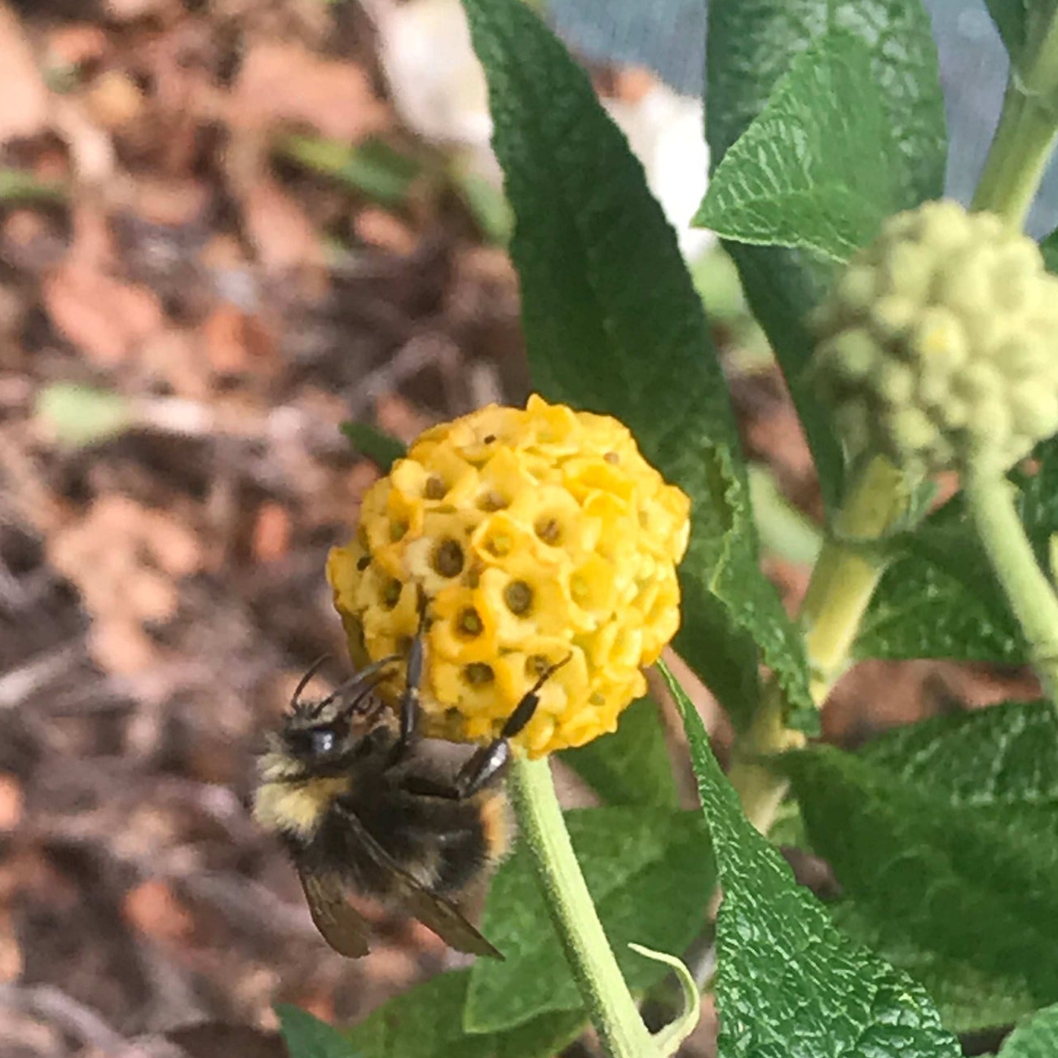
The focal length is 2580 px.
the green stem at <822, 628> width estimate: 0.3 cm
